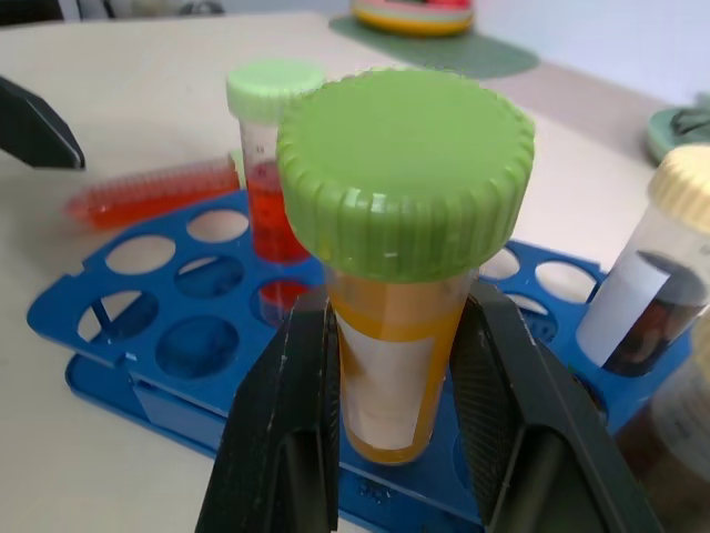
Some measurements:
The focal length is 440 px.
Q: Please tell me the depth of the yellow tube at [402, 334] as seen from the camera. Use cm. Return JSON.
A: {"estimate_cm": 7.1}
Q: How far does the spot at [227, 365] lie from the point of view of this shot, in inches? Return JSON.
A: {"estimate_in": 5.9}
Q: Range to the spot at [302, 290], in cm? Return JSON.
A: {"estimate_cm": 18.1}
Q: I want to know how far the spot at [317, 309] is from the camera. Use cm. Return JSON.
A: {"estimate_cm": 8.1}
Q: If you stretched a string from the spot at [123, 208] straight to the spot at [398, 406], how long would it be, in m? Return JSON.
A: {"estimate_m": 0.235}
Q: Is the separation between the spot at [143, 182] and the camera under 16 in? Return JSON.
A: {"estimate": true}
